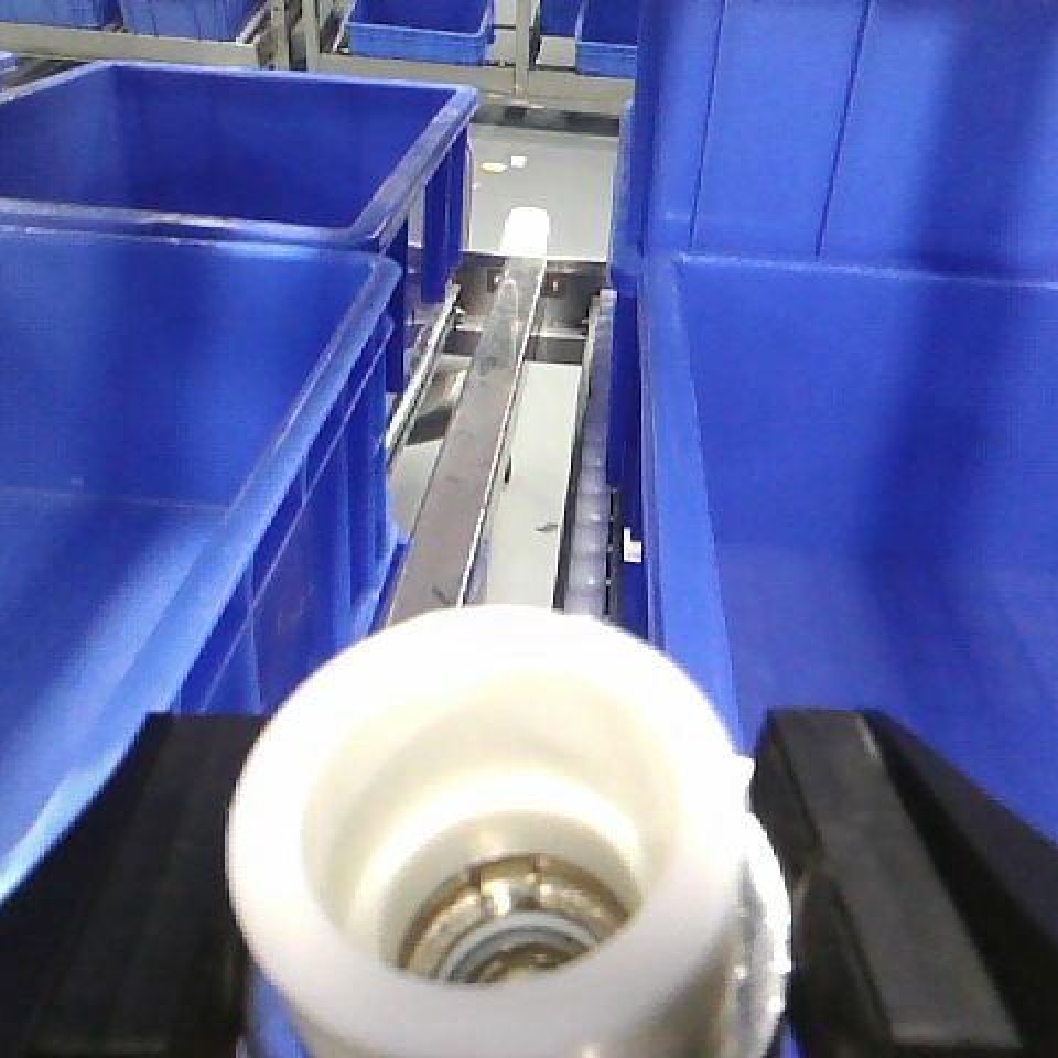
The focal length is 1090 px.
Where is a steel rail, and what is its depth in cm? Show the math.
Pixel: (477, 439)
Opposite edges: (452, 413), (508, 427)
Apparent size = √((508 - 452)² + (427 - 413)²) = 58 px
Actual size ≈ 4.0 cm
Distance from the camera = focal length × actual size / apparent size = 1090 × 4.0 / 58 = 75.2 cm
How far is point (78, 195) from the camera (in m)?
0.90
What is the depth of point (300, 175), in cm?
98.3
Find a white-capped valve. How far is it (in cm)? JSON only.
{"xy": [499, 829], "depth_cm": 10.8}
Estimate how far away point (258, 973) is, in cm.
9.1
